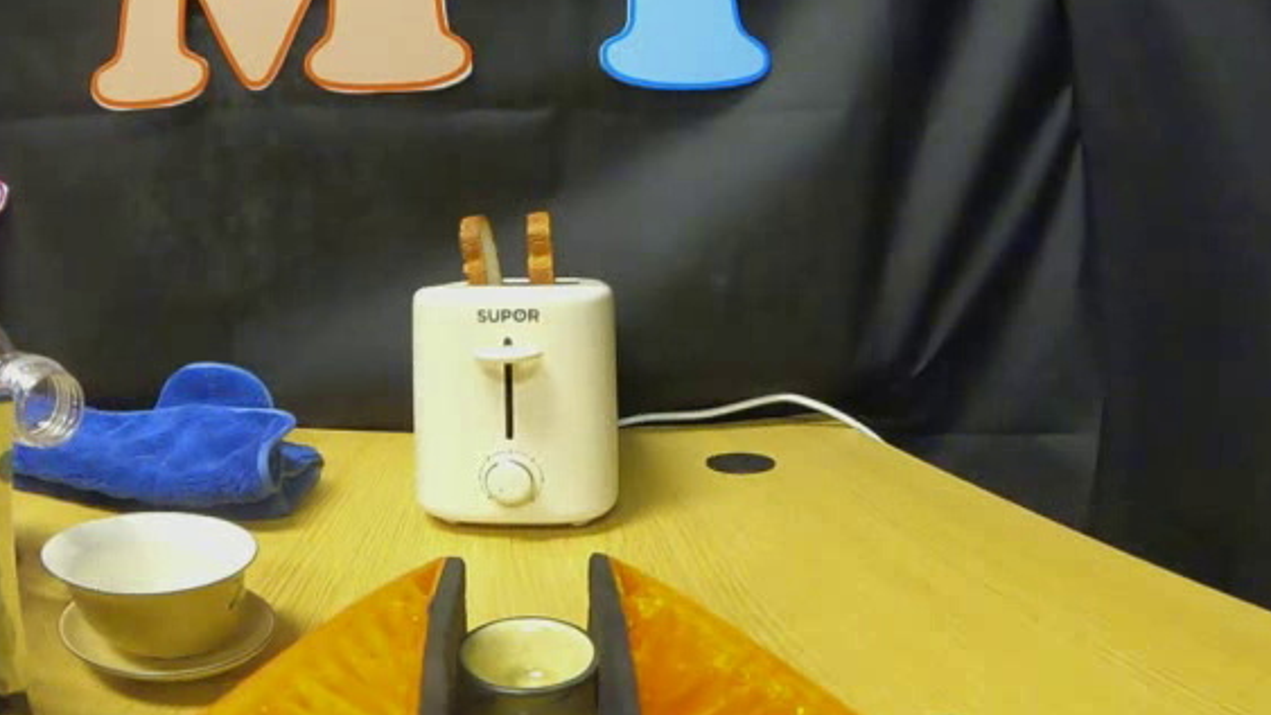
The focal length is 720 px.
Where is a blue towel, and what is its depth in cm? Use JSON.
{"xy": [177, 456], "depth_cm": 42.6}
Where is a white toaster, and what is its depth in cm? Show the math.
Pixel: (518, 332)
Edges: (414, 401), (615, 401)
Size in pixels = 615 - 414 = 201 px
True size ≈ 12.2 cm
Distance = focal length · true size / size in pixels = 720 · 12.2 / 201 = 43.7 cm
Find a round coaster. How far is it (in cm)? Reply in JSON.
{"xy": [86, 643], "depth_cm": 20.4}
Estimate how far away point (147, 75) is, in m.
0.63
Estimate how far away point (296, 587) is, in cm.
32.6
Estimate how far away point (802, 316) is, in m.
0.64
